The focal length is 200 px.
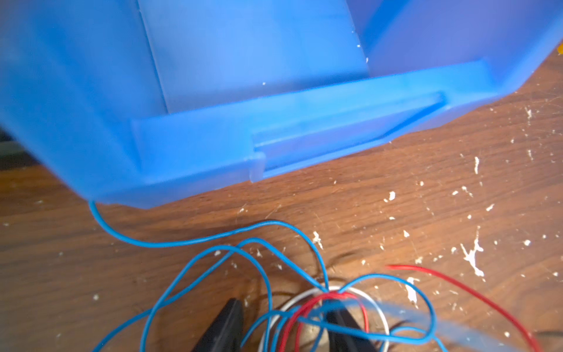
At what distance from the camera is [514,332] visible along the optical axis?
0.141m

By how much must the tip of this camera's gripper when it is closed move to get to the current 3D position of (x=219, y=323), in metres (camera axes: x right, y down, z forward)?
(-0.024, -0.004, -0.021)

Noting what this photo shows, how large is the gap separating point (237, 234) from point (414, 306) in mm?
116

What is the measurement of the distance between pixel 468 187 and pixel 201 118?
18.8 cm

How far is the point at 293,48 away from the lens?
0.123 meters

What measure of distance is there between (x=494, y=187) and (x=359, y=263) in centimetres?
13.4

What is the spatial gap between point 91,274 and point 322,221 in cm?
11.1

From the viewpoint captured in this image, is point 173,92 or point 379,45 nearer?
point 173,92

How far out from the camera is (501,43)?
77 millimetres

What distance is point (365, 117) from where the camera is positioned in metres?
0.065

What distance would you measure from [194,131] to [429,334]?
162 millimetres

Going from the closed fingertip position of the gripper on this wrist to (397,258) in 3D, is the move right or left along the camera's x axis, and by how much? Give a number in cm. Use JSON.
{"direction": "right", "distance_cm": 7.2}

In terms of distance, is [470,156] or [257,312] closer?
[257,312]

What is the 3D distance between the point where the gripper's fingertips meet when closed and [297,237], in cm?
3.1

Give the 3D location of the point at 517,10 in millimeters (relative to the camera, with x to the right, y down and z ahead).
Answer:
(85, -62, 72)

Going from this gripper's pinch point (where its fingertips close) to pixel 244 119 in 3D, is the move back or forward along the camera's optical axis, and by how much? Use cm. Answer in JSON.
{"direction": "back", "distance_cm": 4.3}

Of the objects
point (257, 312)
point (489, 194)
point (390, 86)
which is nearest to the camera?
point (390, 86)

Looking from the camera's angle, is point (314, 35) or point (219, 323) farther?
point (314, 35)

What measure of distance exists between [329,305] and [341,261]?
0.103 ft

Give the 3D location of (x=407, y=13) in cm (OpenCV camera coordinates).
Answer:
(6.6, -8.8, 10.4)

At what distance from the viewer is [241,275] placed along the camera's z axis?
10.0cm

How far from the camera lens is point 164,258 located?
0.092 meters

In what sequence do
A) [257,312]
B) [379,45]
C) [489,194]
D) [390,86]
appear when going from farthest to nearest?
[489,194] → [379,45] → [257,312] → [390,86]

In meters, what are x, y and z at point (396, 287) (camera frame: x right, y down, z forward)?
(0.071, 0.055, 0.121)

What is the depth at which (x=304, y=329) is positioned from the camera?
0.104m

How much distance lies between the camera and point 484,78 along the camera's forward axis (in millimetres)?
79

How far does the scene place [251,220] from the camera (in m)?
0.104
